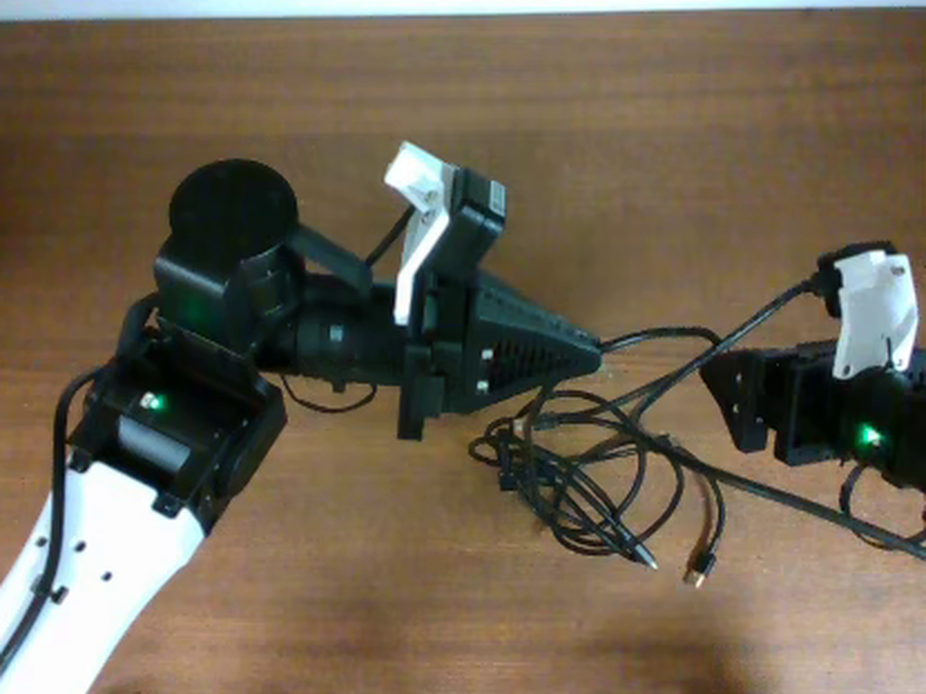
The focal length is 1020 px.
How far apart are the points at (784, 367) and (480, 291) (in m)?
0.216
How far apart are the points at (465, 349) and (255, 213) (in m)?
0.127
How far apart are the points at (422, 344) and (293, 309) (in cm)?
7.4
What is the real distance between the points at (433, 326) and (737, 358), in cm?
24.8
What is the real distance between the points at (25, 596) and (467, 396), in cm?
22.9
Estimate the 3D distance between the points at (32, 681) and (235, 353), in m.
0.163
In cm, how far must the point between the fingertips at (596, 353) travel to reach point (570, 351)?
1.8
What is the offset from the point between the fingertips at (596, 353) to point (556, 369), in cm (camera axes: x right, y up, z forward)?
-2.1, -0.8, -0.3
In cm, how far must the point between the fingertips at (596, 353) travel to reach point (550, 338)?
3.2
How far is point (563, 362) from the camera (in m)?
0.533
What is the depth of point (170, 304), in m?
0.463
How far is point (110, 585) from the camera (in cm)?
44.5
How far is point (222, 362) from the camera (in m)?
0.492
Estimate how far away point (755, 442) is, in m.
0.635
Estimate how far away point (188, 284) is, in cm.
43.8
